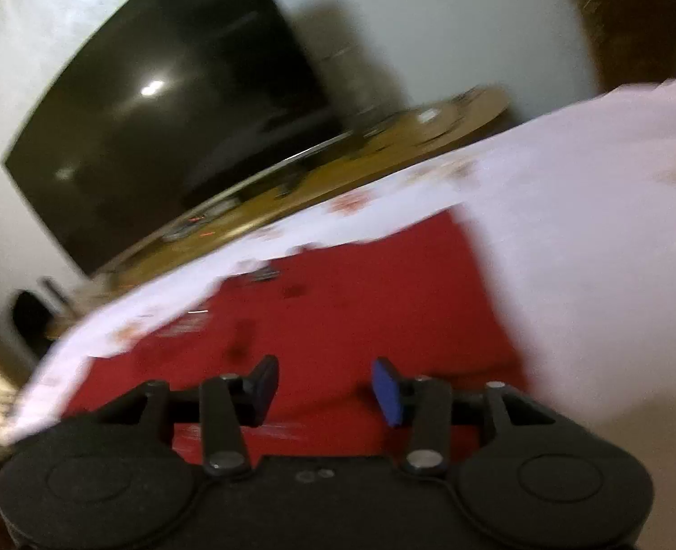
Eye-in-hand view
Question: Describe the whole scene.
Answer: A red cloth lies on a pale, flower-patterned sheet in front of a black two-fingered gripper. Behind it, a large dark screen stands on a wooden surface against a light wall. The view is tilted and somewhat blurry.

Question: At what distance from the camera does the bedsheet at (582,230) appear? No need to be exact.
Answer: 22 cm.

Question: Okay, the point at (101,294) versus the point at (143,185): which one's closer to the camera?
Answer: The point at (143,185).

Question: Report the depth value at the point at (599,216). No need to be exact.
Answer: 22 cm.

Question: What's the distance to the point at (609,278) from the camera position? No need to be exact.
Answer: 17 cm.

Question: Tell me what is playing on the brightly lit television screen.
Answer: Nothing is playing, as the screen is dark and only shows reflections.

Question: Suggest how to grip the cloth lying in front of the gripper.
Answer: Pinch a fold or edge gently.

